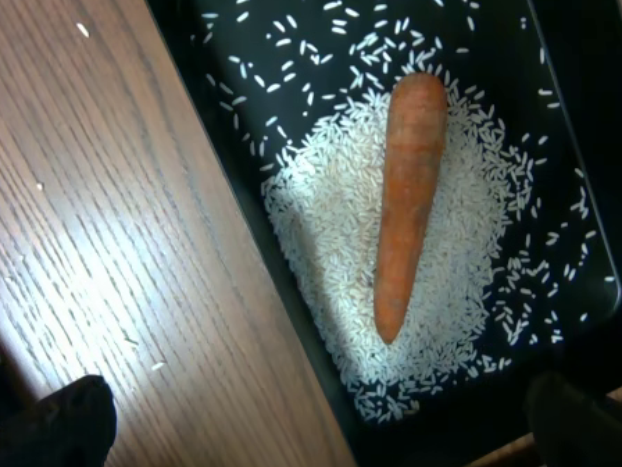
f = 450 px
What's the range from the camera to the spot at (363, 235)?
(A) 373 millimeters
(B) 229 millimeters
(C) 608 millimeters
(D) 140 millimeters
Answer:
B
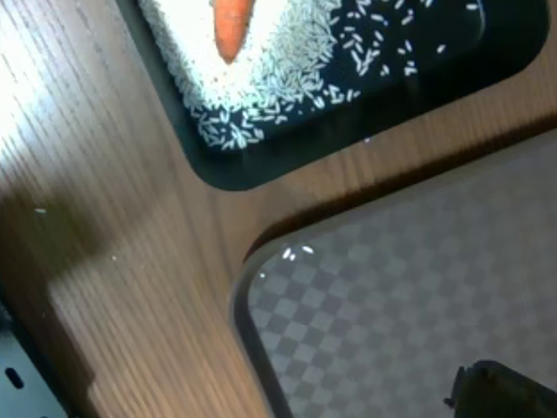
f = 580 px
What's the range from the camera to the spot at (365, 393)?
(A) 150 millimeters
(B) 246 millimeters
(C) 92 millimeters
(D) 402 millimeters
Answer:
D
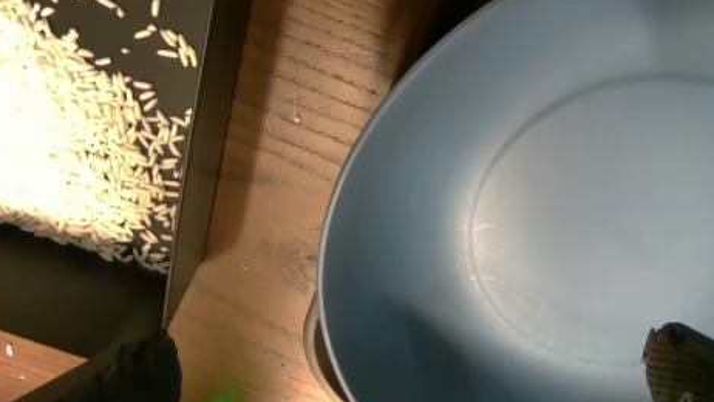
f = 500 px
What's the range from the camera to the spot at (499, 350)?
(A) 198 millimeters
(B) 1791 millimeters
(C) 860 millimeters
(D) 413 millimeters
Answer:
A
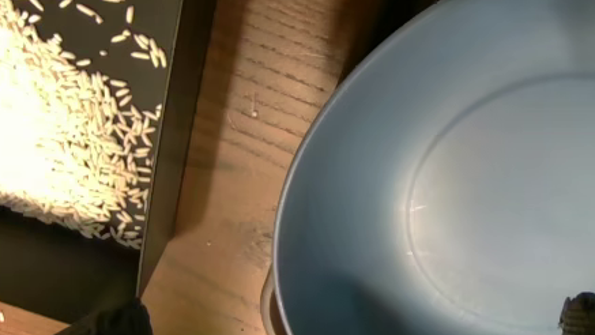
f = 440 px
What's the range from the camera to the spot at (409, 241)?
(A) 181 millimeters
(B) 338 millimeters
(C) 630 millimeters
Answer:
A
